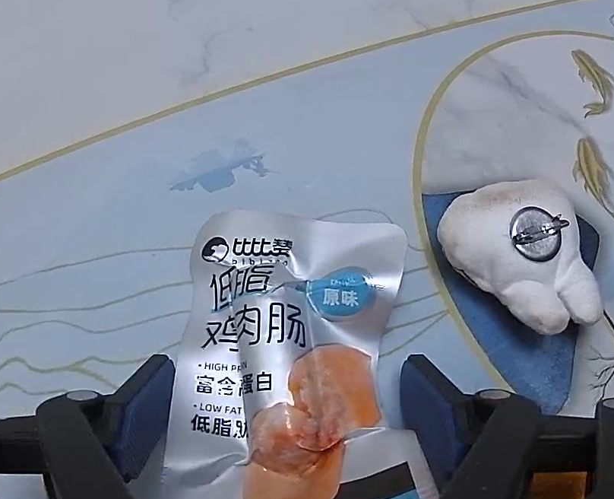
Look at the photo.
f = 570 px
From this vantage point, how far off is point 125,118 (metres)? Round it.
0.22 m.
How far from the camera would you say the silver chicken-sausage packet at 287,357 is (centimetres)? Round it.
15 cm.
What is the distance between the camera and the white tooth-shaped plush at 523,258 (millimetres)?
165 mm.
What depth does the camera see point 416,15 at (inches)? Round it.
11 in.
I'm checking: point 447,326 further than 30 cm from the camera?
No.
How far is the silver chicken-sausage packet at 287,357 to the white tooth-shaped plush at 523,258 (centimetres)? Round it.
8 cm.
